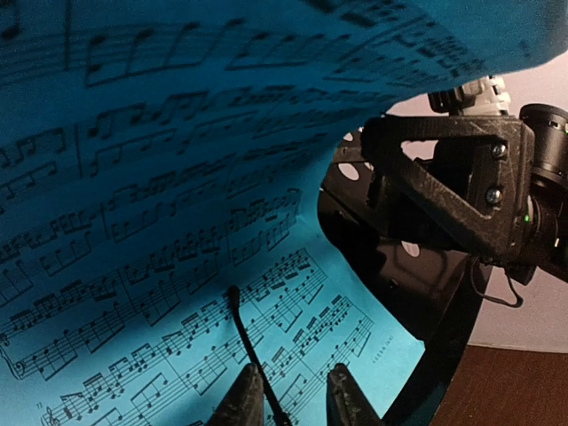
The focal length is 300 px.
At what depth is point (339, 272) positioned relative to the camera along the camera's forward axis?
0.590 feet

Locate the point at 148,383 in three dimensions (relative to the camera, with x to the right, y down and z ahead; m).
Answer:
(-0.061, 0.069, 0.105)

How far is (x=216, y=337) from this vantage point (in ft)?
0.427

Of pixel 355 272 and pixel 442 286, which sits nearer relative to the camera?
pixel 355 272

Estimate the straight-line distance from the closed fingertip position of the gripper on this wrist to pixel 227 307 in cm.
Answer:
5.9

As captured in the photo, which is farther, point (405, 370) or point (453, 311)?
point (453, 311)

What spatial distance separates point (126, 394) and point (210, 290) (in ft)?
0.212

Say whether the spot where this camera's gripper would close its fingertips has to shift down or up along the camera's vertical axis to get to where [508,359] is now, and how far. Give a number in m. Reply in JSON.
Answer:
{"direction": "down", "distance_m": 0.308}

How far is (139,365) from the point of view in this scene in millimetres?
108

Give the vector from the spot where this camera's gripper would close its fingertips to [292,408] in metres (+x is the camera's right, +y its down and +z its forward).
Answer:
(-0.001, 0.032, 0.026)

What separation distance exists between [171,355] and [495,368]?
31.88 inches

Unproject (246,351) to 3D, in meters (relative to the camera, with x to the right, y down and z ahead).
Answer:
(-0.021, 0.061, 0.131)

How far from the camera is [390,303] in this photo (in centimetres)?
19.2

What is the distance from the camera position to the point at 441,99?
6.77 inches

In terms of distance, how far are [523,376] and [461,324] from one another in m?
0.625

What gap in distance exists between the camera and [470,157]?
14.1 cm

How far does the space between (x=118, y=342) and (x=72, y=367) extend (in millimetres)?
25

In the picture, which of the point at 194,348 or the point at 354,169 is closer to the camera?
the point at 194,348

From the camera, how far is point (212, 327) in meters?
0.132

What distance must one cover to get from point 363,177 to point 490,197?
5.95 inches

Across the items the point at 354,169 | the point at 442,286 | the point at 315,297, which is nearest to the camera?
the point at 315,297

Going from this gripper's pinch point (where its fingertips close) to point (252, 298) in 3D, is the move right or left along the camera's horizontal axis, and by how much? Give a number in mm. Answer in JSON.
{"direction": "left", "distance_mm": 21}

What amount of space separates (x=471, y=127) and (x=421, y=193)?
0.039 meters

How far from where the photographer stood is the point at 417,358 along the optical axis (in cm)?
16.0

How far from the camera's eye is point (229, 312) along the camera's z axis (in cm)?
13.9

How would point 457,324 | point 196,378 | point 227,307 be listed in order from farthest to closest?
point 457,324 → point 227,307 → point 196,378

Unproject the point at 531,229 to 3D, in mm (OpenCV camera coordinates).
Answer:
(162, 5, 158)
